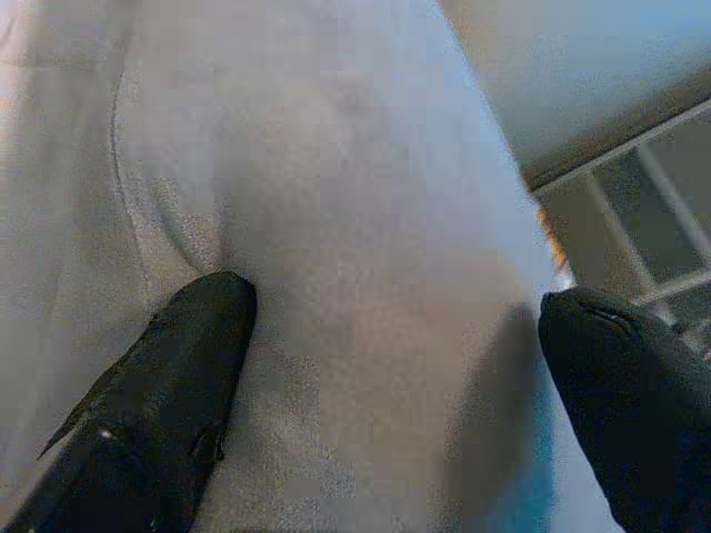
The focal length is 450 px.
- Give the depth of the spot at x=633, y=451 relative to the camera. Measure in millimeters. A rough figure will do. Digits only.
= 72
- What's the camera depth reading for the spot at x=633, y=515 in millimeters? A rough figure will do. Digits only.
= 71
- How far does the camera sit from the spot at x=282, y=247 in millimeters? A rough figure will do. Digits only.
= 91
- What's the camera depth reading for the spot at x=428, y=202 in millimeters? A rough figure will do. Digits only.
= 104
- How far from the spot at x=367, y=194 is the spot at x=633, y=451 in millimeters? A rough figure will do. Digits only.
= 66
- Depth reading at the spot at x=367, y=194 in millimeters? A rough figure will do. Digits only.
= 96
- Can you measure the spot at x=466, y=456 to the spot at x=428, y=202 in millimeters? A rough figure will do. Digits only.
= 54
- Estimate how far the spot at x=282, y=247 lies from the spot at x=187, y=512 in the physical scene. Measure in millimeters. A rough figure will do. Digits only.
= 48
